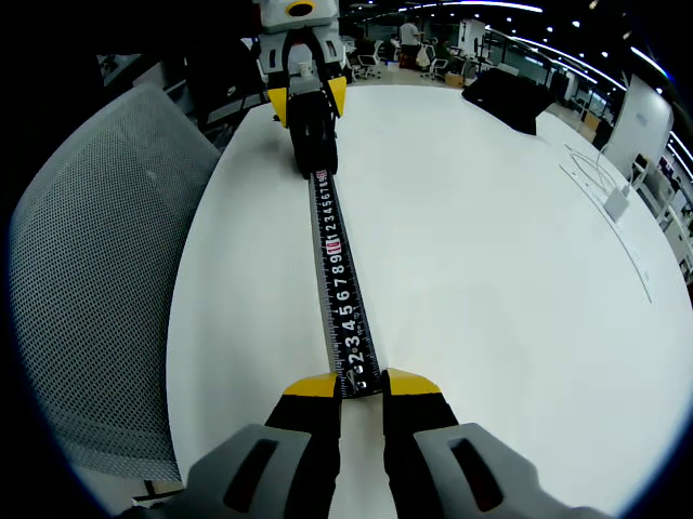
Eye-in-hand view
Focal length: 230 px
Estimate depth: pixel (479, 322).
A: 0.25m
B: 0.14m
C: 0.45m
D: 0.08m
B
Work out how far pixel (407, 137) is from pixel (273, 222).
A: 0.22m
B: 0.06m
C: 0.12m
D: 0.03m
A
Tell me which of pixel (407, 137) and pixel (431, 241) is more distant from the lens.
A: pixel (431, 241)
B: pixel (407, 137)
B
